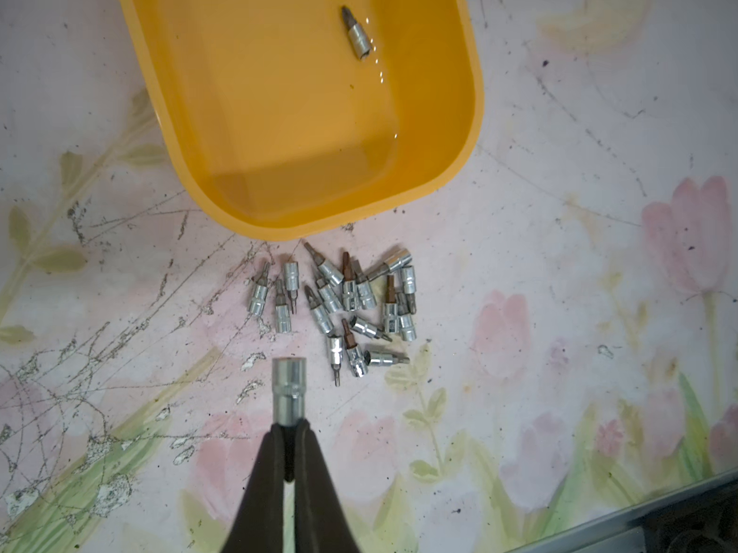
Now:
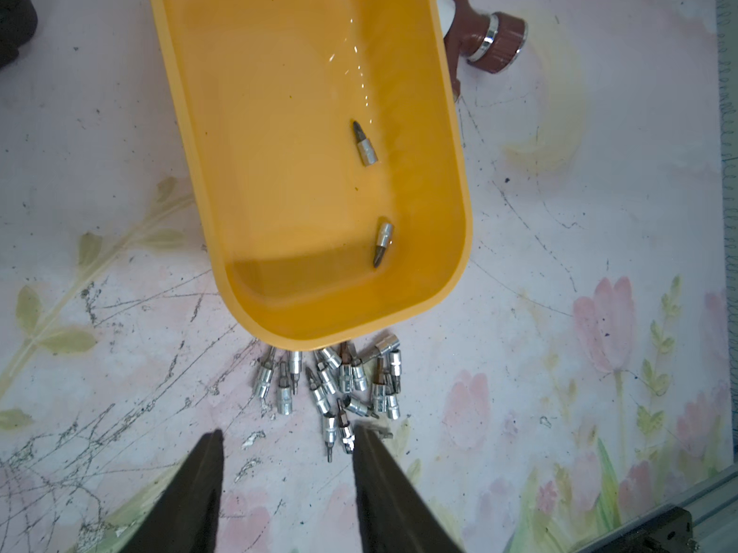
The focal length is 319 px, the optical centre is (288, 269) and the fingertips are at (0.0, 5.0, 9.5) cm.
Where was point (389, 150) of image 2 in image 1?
[386, 37]
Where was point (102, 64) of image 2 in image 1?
out of view
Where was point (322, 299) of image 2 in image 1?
[316, 209]
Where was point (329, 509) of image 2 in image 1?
[341, 436]
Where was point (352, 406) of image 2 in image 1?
[358, 327]
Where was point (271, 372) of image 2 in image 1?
[266, 290]
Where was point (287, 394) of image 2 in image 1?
[284, 312]
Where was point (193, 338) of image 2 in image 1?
[182, 256]
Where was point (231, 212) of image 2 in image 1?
[210, 121]
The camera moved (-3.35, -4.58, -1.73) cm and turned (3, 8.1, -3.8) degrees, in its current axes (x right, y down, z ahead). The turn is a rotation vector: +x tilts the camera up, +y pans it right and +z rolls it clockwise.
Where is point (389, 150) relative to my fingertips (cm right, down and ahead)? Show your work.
Same point in image 1: (386, 37)
Lens distortion: small
Without the rotation = (386, 37) rotated by (-3, -8.1, 3.8) degrees = (349, 74)
Shift in y = 74 - 150 = -76 px
Pixels from centre = 74 - 269 = -195 px
Depth = (focal length * move down - pixels from centre * move ahead) / shift = (319 * (-4.58) - (-195) * (-1.73)) / (-76) = (-1461.02 - 337.35) / (-76) = -1798.37 / (-76) = 23.7 cm
Right of the camera: about 7.5 cm
Down from the camera: about -8.3 cm
From the fingertips = (right, down, depth) - fingertips = (7.5, -8.3, 23.7) - (0.0, 5.0, 9.5) = (7.5, -13.3, 14.2) cm
Between the fingers? no
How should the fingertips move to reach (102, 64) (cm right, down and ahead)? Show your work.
Same point in image 1: out of view, so can't triangulate
Depth by eye: about 19.4 cm
Right of the camera: about -11.3 cm
Down from the camera: about -11.7 cm
From the fingertips = (right, down, depth) - fingertips = (-11.3, -11.7, 19.4) - (0.0, 5.0, 9.5) = (-11.3, -16.7, 9.9) cm
Between the fingers? no
